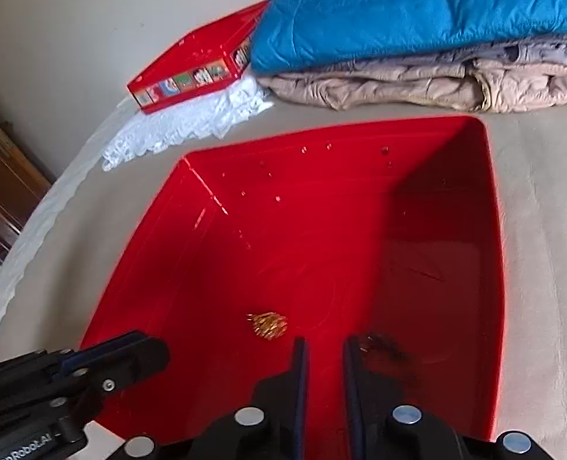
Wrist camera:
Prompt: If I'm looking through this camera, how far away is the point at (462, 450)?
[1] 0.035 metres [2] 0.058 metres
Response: [2] 0.058 metres

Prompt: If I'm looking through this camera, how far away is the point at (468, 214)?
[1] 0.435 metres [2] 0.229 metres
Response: [2] 0.229 metres

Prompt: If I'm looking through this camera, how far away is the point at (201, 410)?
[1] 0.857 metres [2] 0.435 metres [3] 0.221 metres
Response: [3] 0.221 metres

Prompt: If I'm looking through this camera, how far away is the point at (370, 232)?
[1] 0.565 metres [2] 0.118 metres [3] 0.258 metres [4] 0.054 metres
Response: [3] 0.258 metres

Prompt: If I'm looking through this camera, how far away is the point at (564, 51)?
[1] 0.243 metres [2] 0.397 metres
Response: [1] 0.243 metres

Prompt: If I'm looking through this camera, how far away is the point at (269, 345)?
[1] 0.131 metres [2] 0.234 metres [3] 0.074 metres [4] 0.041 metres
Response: [2] 0.234 metres

